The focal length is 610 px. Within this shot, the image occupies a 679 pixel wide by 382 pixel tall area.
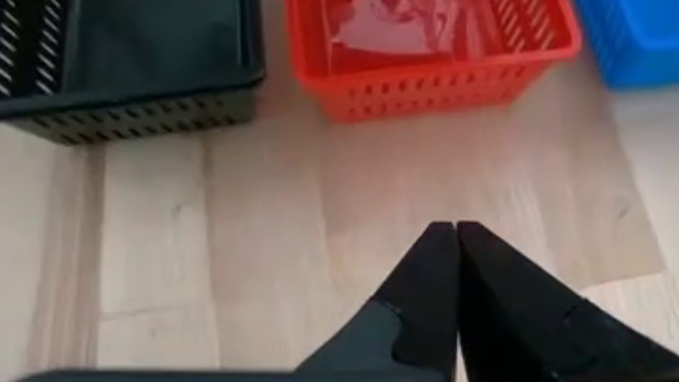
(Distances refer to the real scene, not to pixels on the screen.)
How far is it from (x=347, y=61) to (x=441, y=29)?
49 millimetres

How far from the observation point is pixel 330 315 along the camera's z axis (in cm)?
24.9

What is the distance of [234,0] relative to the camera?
300mm

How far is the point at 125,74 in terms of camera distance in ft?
0.948

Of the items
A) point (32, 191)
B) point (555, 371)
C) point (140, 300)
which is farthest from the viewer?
point (32, 191)

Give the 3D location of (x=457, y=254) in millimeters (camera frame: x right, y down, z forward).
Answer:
(17, 9, 88)

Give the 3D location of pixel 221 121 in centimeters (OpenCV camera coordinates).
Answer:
(-5.0, -3.0, 26.7)

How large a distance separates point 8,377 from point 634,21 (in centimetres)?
28.0

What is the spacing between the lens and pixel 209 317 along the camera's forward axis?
0.252m

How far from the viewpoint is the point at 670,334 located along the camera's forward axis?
9.31 inches

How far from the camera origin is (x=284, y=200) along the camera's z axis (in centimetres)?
26.8

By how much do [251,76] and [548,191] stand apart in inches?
5.35

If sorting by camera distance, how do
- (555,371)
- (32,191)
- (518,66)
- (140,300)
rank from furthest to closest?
(32,191)
(140,300)
(518,66)
(555,371)

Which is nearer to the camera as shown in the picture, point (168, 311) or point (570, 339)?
point (570, 339)

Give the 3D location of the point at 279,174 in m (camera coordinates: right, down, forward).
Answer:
(-0.026, -0.008, 0.272)

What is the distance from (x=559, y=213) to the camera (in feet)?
0.844

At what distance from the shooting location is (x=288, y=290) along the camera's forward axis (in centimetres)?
25.4

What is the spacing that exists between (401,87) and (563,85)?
3.53 inches

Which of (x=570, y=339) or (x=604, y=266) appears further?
(x=604, y=266)

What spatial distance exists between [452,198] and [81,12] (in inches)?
7.93

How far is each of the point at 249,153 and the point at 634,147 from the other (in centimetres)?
17.4

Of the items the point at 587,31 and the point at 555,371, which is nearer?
the point at 555,371

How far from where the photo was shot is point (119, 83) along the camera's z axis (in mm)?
287
